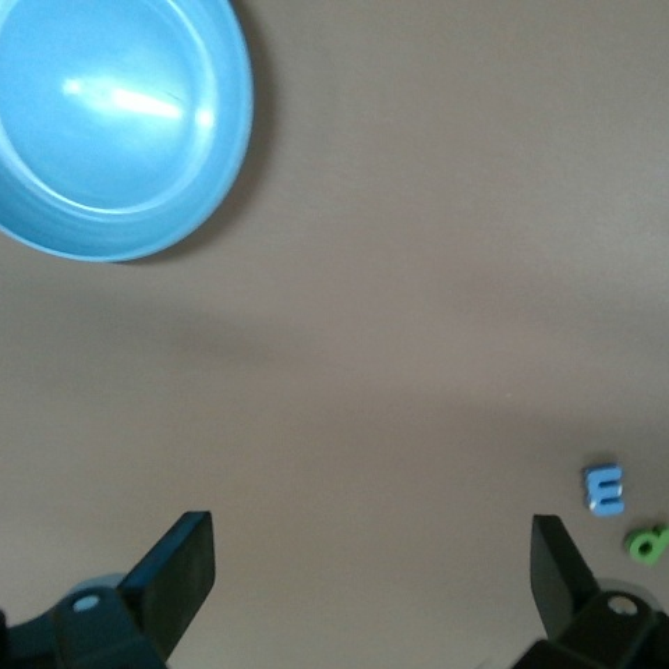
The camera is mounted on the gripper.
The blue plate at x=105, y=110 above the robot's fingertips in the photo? yes
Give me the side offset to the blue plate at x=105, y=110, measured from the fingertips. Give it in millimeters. 172 left
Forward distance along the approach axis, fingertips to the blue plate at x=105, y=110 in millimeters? 177
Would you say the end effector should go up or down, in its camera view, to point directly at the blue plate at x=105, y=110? up
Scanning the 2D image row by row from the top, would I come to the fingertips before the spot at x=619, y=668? yes
